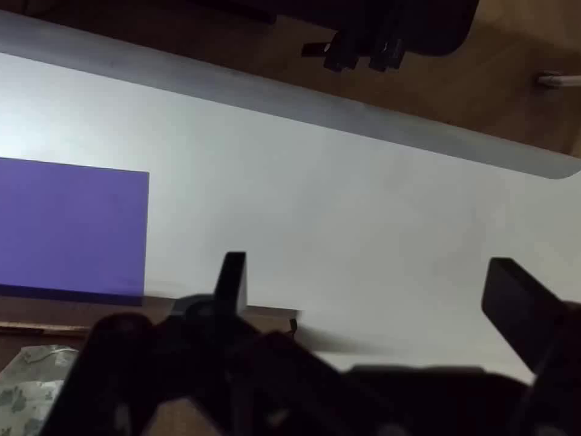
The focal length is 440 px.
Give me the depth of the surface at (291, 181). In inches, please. 20.1 in from the camera.
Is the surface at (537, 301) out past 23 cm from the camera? No
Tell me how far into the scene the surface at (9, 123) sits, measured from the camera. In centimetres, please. Close to 41.3 cm.
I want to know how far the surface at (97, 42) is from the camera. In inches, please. It's about 16.3 in away.
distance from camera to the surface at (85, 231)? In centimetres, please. 46.7 cm from the camera.
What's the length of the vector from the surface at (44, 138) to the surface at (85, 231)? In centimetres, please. I get 10.2 cm.
